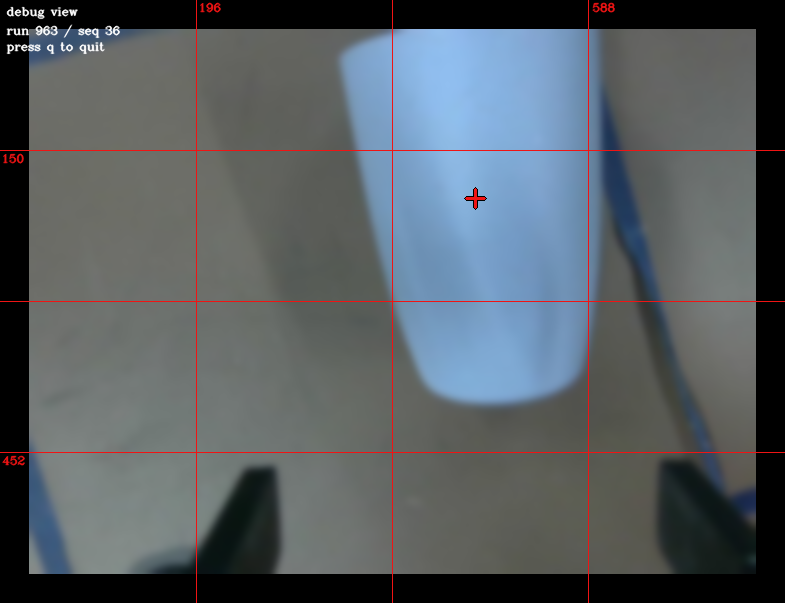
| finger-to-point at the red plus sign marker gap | 7.5 cm. |
